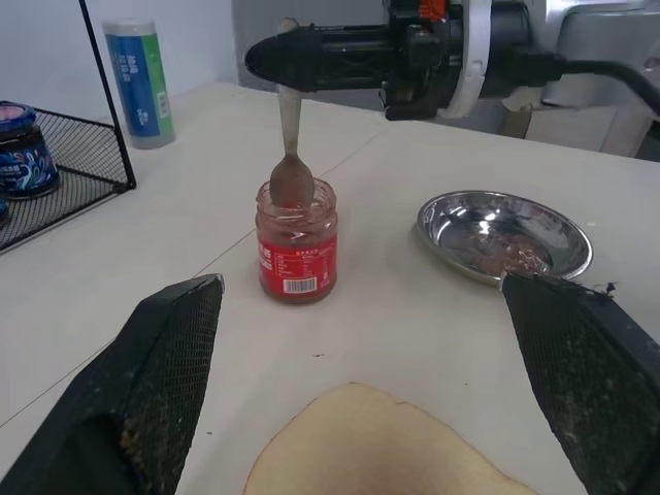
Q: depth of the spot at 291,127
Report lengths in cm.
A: Around 24.2 cm.
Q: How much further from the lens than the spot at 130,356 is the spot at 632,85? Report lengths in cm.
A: Around 12.1 cm.
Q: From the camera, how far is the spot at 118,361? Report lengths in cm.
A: Around 6.2 cm.
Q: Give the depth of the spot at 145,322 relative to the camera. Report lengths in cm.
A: Around 7.0 cm.
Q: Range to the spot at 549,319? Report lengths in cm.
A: Around 8.1 cm.
